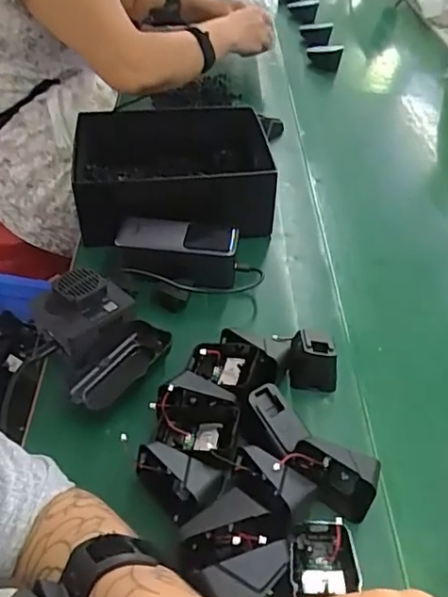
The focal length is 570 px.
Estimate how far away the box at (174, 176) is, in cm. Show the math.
Opposite edges: (71, 180), (276, 168)
True span ≈ 26.3 cm
Span in the image = √((276 − 71)² + (180 − 168)²) = 205 px
Depth = focal length × true span / span in the image = 570 × 26.3 / 205 = 73.1 cm
